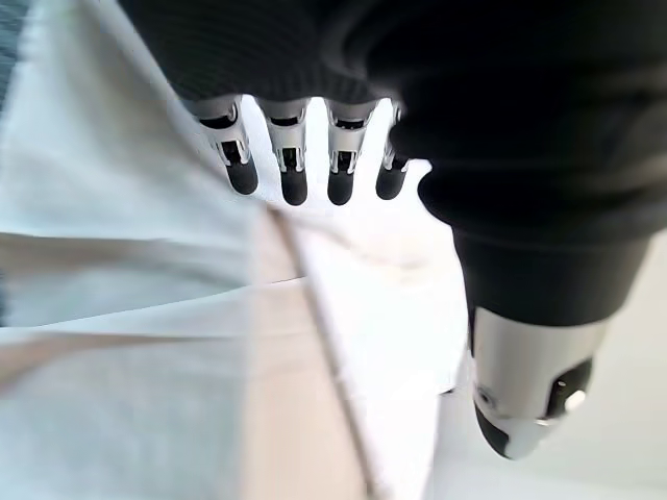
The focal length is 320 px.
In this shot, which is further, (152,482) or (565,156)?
(152,482)

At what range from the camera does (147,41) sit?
0.072 metres

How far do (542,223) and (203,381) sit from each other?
243 millimetres

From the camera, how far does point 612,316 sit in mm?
64

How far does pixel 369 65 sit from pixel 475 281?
0.157 feet

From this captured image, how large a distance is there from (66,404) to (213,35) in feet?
0.945

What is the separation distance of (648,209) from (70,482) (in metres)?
0.341

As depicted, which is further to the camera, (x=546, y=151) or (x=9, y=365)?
(x=9, y=365)

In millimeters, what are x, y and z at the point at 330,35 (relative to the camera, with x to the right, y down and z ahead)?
(-2, -42, 59)

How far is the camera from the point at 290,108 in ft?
0.431

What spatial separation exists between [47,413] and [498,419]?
0.310 metres

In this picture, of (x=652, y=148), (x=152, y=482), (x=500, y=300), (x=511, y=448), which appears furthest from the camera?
(x=152, y=482)

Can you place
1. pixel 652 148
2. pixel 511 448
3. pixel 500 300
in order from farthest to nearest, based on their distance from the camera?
pixel 511 448 → pixel 500 300 → pixel 652 148

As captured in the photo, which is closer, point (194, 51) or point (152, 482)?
point (194, 51)

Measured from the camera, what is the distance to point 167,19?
0.064m

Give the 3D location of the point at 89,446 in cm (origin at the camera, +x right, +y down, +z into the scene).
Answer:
(-18.0, 12.7, 23.3)

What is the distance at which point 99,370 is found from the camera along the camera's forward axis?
23.5 cm

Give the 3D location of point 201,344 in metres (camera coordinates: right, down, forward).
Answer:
(-0.102, 0.056, 0.241)

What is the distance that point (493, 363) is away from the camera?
0.078m

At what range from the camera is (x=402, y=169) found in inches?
6.28

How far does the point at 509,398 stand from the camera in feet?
0.266

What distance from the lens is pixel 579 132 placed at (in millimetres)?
46

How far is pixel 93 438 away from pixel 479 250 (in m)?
0.293
